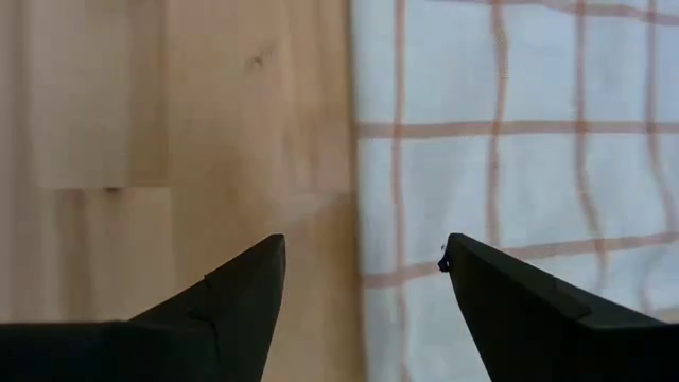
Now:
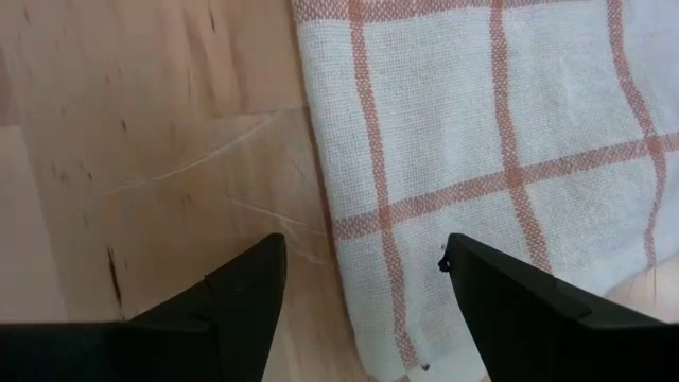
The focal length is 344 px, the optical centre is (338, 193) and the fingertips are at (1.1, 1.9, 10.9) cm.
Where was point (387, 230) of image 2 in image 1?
[400, 284]
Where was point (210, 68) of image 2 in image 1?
[295, 160]
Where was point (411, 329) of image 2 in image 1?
[411, 361]
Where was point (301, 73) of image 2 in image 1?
[354, 172]
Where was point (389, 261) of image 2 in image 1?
[400, 307]
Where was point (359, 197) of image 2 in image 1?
[382, 260]
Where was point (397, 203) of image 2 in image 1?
[410, 266]
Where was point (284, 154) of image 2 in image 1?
[335, 224]
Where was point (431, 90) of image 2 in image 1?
[440, 190]
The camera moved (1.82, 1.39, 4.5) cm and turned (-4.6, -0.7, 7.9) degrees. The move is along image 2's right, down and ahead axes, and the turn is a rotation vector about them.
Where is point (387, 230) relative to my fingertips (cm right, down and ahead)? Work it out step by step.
Same point in image 1: (400, 284)
Lens distortion: small
With the camera's turn undone = (400, 284) rotated by (4.6, 0.7, -7.9) degrees = (413, 246)
Disparity in x = 413 − 387 = 26 px
Pixels from centre = 413 − 338 = 75 px
Depth = (focal length × move right − pixels from centre × move ahead) ÷ disparity = (344 × 1.82 − 75 × 4.5) ÷ 26 = (626.08 − 337.5) ÷ 26 = 288.58 ÷ 26 = 11.1 cm
Right of the camera = (x − centre x) × depth ÷ focal length = (387 − 338) × 11.1 ÷ 344 = 1.6 cm
Down from the camera = (y − centre y) × depth ÷ focal length = (230 − 193) × 11.1 ÷ 344 = 1.2 cm
From the fingertips = (right, down, depth) − fingertips = (1.6, 1.2, 11.1) − (1.1, 1.9, 10.9) = (0.5, -0.7, 0.2) cm
Is that point where the fingertips would close? yes
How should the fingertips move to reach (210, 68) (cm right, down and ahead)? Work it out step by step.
Same point in image 1: (295, 160)
Lens distortion: small
With the camera's turn undone = (295, 160) rotated by (4.6, 0.7, -7.9) degrees = (293, 138)
Disparity in x = 293 − 210 = 83 px
Pixels from centre = 293 − 338 = -45 px
Depth = (focal length × move right − pixels from centre × move ahead) ÷ disparity = (344 × 1.82 − (-45) × 4.5) ÷ 83 = (626.08 − (-202.5)) ÷ 83 = 828.58 ÷ 83 = 10.0 cm
Right of the camera = (x − centre x) × depth ÷ focal length = (210 − 338) × 10.0 ÷ 344 = -3.7 cm
Down from the camera = (y − centre y) × depth ÷ focal length = (68 − 193) × 10.0 ÷ 344 = -3.6 cm
From the fingertips = (right, down, depth) − fingertips = (-3.7, -3.6, 10.0) − (1.1, 1.9, 10.9) = (-4.8, -5.5, -0.9) cm
Is that point where the fingertips would close? no
